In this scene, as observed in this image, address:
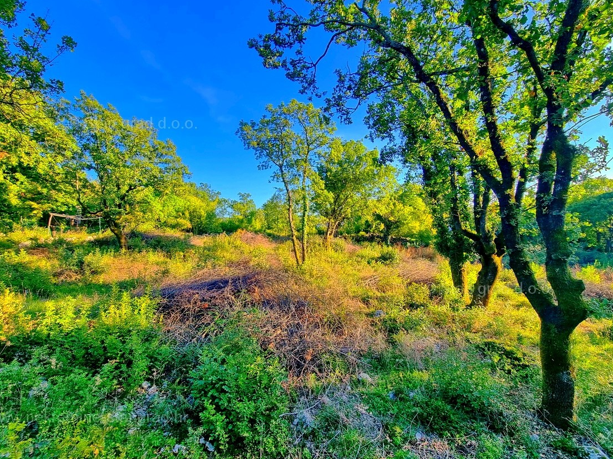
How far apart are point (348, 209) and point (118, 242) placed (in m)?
14.9

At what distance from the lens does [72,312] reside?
3773 millimetres

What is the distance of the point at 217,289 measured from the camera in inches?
230

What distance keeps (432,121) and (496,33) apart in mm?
1880

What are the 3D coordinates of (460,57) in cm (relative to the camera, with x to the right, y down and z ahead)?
(292, -330, 447)

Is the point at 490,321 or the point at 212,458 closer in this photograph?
the point at 212,458

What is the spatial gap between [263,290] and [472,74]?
5.86 metres

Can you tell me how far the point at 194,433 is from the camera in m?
2.31

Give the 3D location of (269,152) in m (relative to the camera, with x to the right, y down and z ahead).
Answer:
(-1.81, -3.61, 10.39)

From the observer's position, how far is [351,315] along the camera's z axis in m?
5.80

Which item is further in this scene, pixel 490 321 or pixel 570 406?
pixel 490 321

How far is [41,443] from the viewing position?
186 cm

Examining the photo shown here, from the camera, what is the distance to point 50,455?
165 cm

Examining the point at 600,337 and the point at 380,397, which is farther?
the point at 600,337

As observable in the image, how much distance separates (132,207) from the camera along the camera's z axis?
11.3 meters

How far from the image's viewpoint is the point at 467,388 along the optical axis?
3.42 m

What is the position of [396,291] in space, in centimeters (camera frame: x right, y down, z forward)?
(301, 216, 766)

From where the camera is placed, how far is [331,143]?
1434cm

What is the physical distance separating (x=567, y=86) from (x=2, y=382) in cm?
750

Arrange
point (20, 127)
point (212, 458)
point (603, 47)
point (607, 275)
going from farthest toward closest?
point (607, 275) → point (20, 127) → point (603, 47) → point (212, 458)

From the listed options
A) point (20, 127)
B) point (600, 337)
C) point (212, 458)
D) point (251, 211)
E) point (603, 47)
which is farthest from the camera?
point (251, 211)

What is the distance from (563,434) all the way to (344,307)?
3.84 metres

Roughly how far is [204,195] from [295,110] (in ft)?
90.3
